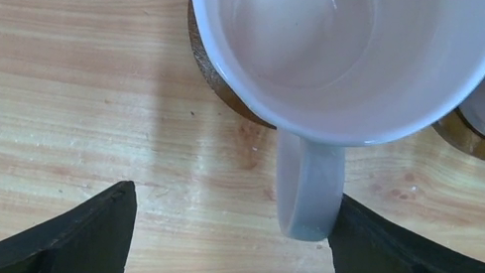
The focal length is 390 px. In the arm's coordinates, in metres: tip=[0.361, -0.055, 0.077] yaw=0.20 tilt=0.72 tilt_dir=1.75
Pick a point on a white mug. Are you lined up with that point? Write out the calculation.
White mug: pixel (351, 22)
Where the gripper would land if lowered straight down: (229, 164)
Error right in the image: about 0.058 m
Error up in the image: about 0.073 m
Image right, in the arm's axes = (cos(yaw), sin(yaw)) = (cos(0.20), sin(0.20)) = (0.980, 0.199)
Image up, in the arm's axes = (-sin(yaw), cos(yaw)) = (-0.199, 0.980)
Move = error right * image right + error up * image up = 0.058 * (0.980, 0.199) + 0.073 * (-0.199, 0.980) = (0.042, 0.083) m
Target = tip + move = (0.361, -0.055) + (0.042, 0.083) = (0.403, 0.028) m
Distance to move = sqrt(0.042^2 + 0.083^2) = 0.093 m
Lined up (within 0.02 m)? 0.093 >= 0.02, so no
